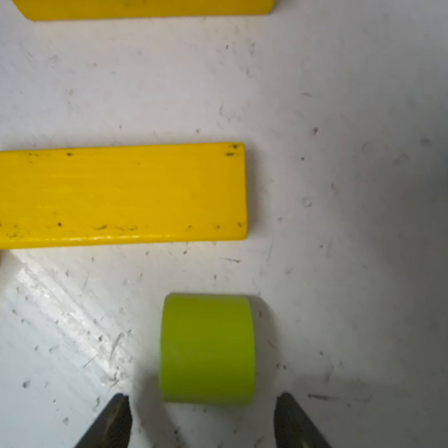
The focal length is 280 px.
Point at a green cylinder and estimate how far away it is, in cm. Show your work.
Position in the image: (208, 333)
Edge pixels: (160, 348), (254, 351)
Size in the image = √((254 − 160)² + (351 − 348)²) = 94 px
True size ≈ 2.9 cm
Distance = focal length × true size ÷ size in the image = 280 × 2.9 ÷ 94 = 8.6 cm
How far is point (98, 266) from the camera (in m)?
0.103
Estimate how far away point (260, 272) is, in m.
0.103
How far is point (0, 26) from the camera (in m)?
0.102
